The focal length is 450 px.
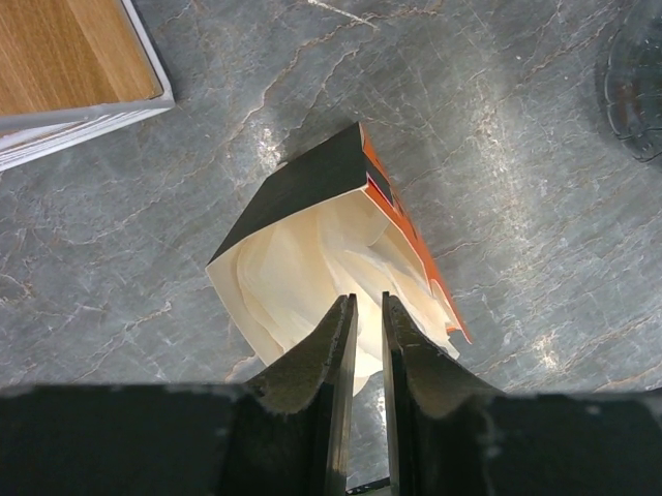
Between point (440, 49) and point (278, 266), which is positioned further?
point (440, 49)

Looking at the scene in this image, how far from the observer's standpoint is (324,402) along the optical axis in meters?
0.069

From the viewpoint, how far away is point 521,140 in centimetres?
24.2

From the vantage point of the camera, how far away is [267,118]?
0.241m

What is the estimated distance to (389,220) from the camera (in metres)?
0.144

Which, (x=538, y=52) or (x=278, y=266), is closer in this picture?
(x=278, y=266)

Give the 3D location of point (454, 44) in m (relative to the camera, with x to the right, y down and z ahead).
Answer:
(0.064, -0.106, 0.226)

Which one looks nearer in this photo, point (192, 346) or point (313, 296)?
point (313, 296)

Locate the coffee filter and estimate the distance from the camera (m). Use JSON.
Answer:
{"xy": [304, 271], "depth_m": 0.157}

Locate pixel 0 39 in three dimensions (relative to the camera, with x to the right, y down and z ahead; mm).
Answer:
(-152, -97, 221)

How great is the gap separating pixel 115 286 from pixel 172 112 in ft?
0.363

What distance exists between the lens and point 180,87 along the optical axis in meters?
0.237

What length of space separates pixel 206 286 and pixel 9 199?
0.114 metres

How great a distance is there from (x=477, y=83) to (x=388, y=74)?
0.048 metres

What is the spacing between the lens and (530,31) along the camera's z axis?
0.730 feet

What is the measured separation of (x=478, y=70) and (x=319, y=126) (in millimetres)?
90

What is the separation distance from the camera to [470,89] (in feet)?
0.766

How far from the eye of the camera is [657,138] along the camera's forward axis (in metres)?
0.206
